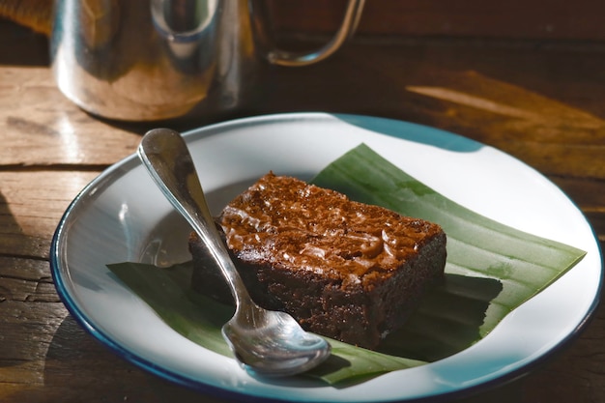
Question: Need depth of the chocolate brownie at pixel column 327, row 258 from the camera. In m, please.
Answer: 0.423 m

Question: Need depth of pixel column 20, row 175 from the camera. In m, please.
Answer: 0.539 m

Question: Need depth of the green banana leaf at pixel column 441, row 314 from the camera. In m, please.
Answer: 0.439 m

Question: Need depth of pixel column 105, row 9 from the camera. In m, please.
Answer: 0.527 m

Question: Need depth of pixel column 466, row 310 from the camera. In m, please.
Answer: 0.436 m

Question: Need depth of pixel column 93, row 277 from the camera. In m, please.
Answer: 0.421 m

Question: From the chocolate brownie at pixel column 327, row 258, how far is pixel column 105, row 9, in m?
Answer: 0.173 m

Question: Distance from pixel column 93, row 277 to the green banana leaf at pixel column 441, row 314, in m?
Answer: 0.123 m

